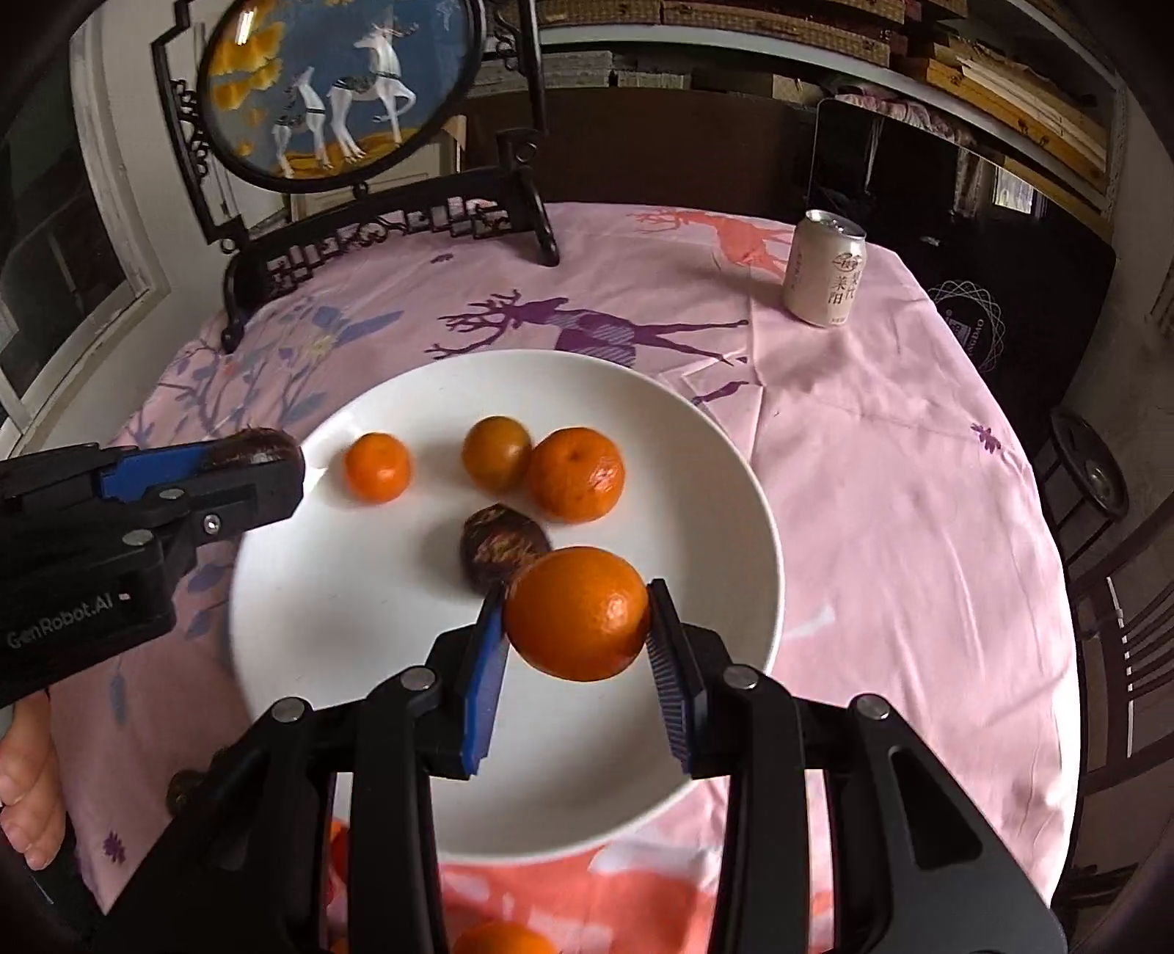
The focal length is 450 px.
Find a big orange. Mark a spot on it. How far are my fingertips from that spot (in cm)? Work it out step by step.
Where the fingertips would meet: at (585, 604), depth ≈ 12.9 cm
Big orange: at (577, 607), depth ≈ 10.1 cm
Ahead = object depth − fingertip depth = 10.1 − 12.9 = -2.8 cm
Right of the fingertips ≈ -0.2 cm
Down from the fingertips ≈ -0.7 cm
Distance = √(ahead² + right² + down²) = √((-2.8)² + (-0.2)² + (-0.7)²) = 2.9 cm
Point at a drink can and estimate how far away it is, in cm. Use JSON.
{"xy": [829, 249], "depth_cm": 27.4}
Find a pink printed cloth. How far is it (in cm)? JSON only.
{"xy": [919, 555], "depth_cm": 19.3}
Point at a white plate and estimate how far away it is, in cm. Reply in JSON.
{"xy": [344, 594], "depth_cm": 19.7}
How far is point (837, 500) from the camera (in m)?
0.219
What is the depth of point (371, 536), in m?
0.217
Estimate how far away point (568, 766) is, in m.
0.148
